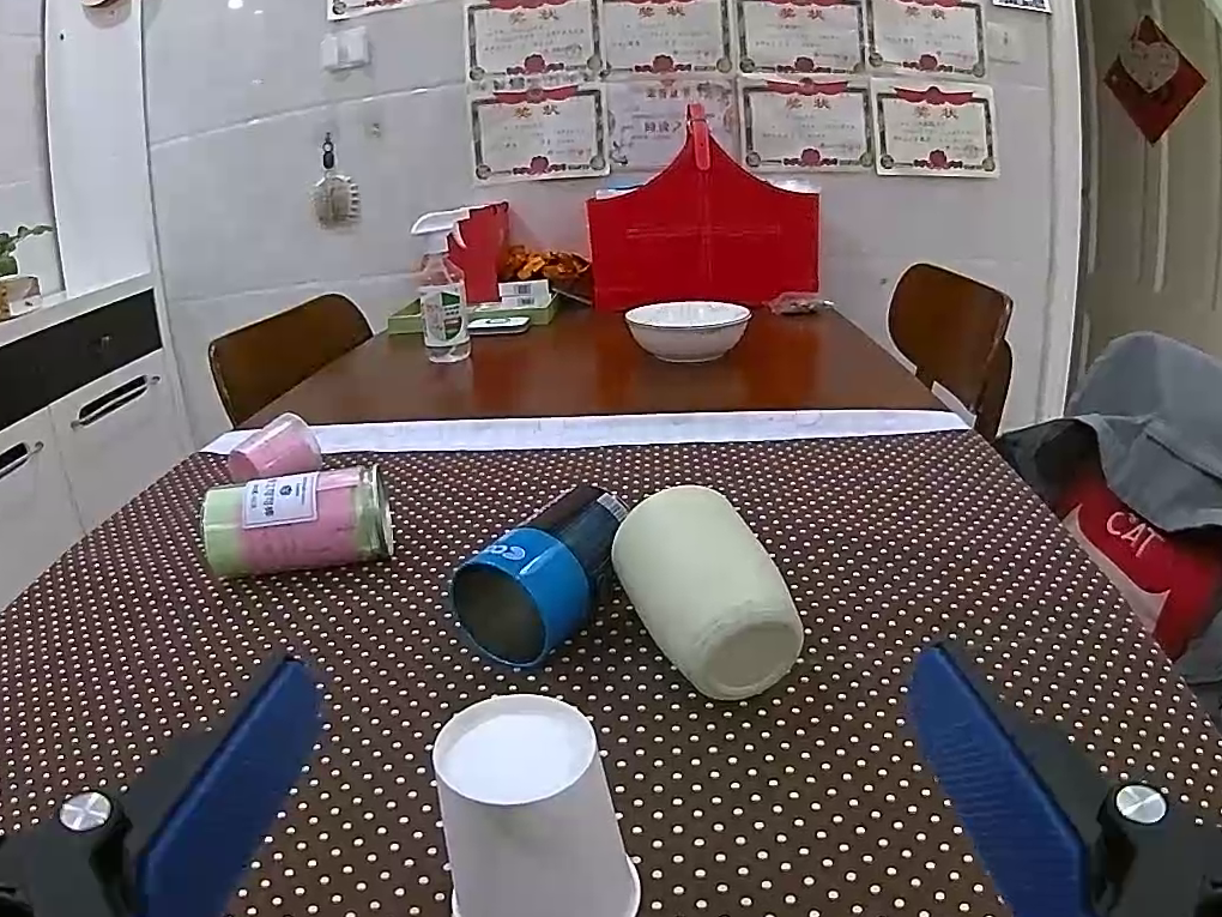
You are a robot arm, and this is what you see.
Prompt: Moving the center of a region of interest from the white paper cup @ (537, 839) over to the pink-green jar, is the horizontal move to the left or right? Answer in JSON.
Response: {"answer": "left"}

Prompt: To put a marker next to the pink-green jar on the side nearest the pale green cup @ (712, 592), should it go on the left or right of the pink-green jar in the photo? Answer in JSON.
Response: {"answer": "right"}

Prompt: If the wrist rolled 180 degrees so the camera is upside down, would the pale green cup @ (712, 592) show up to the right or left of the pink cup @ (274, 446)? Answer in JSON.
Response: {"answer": "left"}

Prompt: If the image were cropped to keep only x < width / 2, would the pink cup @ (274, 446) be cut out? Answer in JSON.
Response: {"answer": "no"}

